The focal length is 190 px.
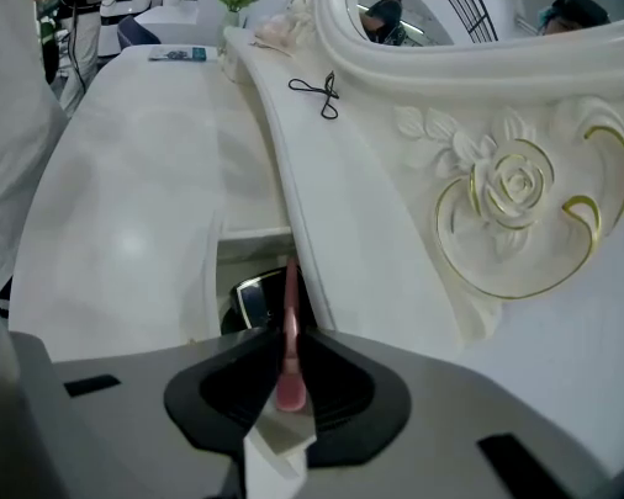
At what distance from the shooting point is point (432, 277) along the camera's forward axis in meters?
0.160

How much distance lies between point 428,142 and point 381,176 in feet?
0.192

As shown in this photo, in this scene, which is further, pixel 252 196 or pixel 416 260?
pixel 252 196

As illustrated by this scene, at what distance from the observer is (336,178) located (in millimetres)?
151

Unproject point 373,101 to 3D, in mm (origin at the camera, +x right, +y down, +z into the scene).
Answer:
(75, -173, 178)

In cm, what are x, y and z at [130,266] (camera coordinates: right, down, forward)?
(-18.2, 2.1, 14.0)

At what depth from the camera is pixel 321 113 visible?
18.6cm

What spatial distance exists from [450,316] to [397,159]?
0.550ft

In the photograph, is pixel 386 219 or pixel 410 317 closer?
pixel 410 317

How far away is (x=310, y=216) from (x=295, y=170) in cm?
4.0

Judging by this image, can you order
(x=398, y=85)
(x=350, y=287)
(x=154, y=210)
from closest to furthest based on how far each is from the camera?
(x=350, y=287), (x=398, y=85), (x=154, y=210)

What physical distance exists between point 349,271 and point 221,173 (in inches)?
7.94

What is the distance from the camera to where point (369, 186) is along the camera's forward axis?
167mm

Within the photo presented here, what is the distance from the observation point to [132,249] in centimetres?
14.5

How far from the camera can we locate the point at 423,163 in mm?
157

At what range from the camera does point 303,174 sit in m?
0.136

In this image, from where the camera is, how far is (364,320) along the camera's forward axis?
0.373 feet
